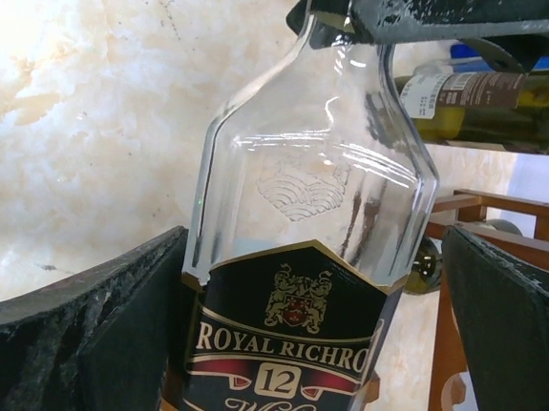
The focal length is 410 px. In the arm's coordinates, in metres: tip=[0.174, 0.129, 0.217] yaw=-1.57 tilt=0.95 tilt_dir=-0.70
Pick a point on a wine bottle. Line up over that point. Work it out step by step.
Wine bottle: pixel (496, 111)
Going straight down, the gripper lands at: (129, 169)
Error right in the image: about 0.256 m
Error up in the image: about 0.043 m
Image right, in the arm's axes = (cos(yaw), sin(yaw)) = (cos(-1.57), sin(-1.57)) = (0.001, -1.000)
Image up, in the arm's axes = (-sin(yaw), cos(yaw)) = (1.000, 0.001)
Move = error right * image right + error up * image up = 0.256 * (0.001, -1.000) + 0.043 * (1.000, 0.001) = (0.043, -0.256) m
New position = tip + move = (0.174, 0.129) + (0.043, -0.256) = (0.217, -0.127) m
Length of the move = sqrt(0.043^2 + (-0.256)^2) = 0.260 m
Lined up to begin with (within 0.02 m)? 0.260 >= 0.02, so no
